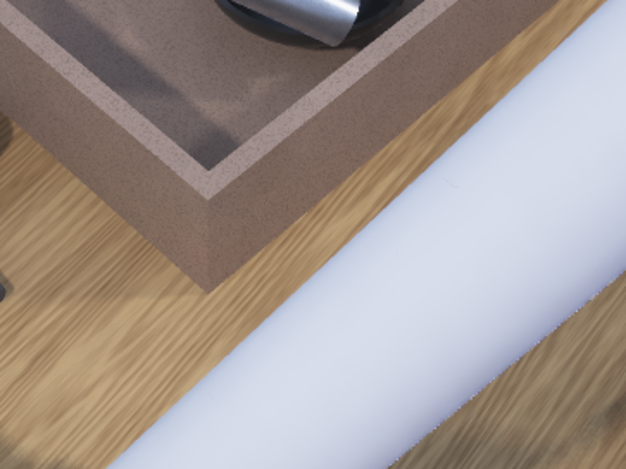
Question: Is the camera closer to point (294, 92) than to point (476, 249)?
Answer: nope

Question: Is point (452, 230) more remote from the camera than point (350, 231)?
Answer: nope

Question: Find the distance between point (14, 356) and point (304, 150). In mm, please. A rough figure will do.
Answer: 153 mm

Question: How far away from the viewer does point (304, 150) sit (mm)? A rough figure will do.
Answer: 620 mm

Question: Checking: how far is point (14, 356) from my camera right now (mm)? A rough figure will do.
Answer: 618 mm

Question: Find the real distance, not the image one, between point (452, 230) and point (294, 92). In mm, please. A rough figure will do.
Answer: 359 mm

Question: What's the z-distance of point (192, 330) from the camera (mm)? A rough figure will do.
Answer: 631 mm

